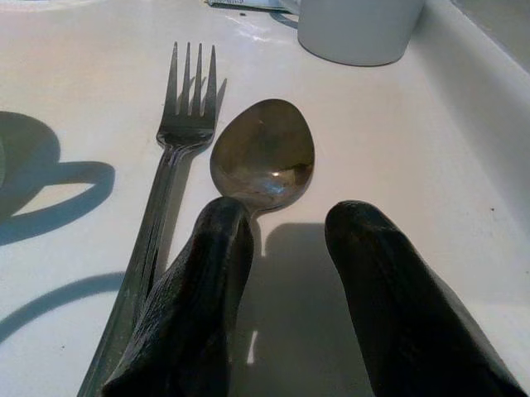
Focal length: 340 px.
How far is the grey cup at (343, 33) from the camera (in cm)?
21.5
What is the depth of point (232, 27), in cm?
24.2
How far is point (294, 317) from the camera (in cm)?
9.6
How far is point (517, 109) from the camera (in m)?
0.137
